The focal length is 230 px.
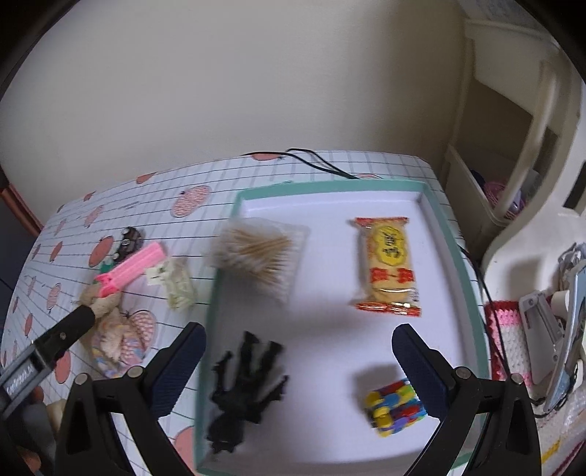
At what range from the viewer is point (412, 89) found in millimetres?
272

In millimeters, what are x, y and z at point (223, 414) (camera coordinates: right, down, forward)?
(-54, 115, 131)

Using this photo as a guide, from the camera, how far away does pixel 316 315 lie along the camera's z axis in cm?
19.1

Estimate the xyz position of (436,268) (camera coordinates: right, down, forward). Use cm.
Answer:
(14.3, 1.0, 20.0)

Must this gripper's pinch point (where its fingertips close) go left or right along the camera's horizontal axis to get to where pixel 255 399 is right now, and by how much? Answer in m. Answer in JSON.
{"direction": "left", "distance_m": 0.032}

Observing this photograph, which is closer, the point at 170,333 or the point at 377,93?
the point at 170,333

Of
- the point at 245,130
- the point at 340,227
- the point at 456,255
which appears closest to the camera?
the point at 456,255

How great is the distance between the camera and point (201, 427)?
12.7 centimetres

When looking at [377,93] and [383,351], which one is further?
[377,93]

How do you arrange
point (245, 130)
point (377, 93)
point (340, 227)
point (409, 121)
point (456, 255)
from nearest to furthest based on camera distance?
point (456, 255) < point (340, 227) < point (377, 93) < point (409, 121) < point (245, 130)

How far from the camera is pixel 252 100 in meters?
0.334

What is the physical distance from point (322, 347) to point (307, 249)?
0.099 metres

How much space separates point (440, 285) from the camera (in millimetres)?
189

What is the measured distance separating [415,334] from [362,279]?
11.8cm

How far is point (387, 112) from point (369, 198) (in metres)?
0.218

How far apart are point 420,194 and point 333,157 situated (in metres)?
0.151

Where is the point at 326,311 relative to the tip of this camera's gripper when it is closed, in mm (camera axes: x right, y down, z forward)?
(25, 9, 63)

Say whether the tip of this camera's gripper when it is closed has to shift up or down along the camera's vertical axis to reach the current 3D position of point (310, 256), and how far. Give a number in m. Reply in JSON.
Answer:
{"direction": "up", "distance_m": 0.038}

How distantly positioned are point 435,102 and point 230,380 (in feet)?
1.656

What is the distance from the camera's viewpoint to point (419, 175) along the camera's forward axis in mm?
289

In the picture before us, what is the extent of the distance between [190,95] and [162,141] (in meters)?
0.142

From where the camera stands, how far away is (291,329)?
0.187m

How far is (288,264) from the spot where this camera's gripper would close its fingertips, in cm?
7.5

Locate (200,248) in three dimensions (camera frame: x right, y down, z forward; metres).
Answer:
(-0.116, -0.012, 0.255)

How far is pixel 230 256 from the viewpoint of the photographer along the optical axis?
18.0 cm

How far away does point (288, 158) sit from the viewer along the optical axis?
1.115 feet
